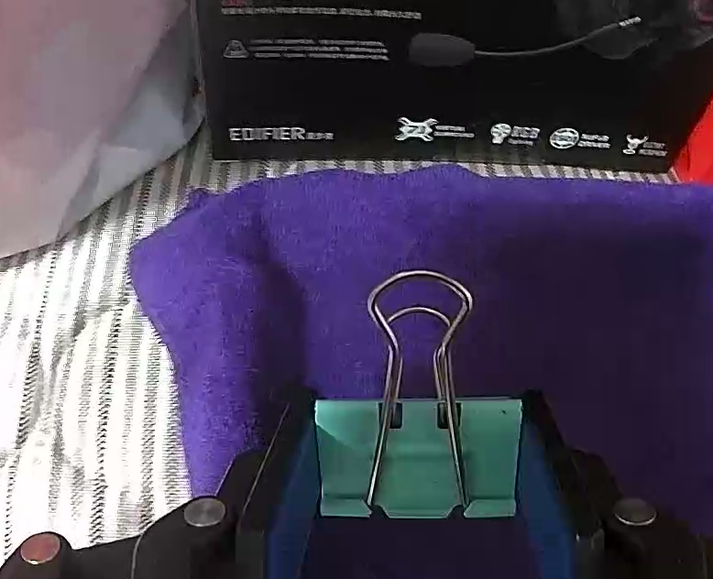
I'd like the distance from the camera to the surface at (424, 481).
10.8 cm from the camera.

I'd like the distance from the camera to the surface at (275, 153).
21.6 cm from the camera.

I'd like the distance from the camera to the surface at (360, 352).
17.1 cm from the camera.

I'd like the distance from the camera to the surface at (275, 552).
7.5 cm from the camera.

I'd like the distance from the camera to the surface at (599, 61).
18.1 cm from the camera.

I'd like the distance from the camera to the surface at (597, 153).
22.2 cm from the camera.

